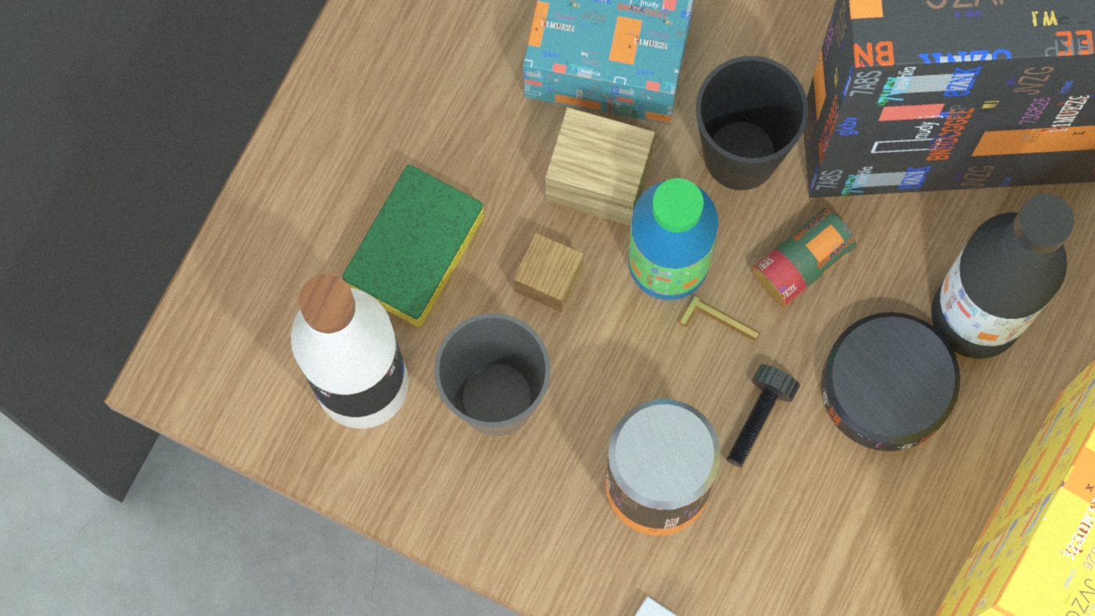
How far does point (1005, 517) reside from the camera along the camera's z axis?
1.415m

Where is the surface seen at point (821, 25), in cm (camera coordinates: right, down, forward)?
(18.3, -18.8, 158.9)

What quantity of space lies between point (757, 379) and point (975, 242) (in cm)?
18.2

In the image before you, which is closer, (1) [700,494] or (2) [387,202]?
(1) [700,494]

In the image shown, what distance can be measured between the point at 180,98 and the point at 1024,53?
895 mm

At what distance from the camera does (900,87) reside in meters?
1.345

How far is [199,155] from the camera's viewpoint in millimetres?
2125

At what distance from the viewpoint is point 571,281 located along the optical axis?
1.521 metres

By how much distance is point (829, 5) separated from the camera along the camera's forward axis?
1.593 meters

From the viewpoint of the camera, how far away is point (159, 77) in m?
1.918

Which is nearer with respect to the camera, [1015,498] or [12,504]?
[1015,498]

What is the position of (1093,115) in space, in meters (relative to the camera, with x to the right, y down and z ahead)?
(0.324, -0.114, 1.417)

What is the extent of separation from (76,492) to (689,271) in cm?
114.0

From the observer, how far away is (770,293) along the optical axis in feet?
5.057

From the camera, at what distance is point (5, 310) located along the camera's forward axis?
1.829m

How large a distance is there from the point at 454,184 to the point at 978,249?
360 millimetres

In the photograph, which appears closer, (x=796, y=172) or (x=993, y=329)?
(x=993, y=329)
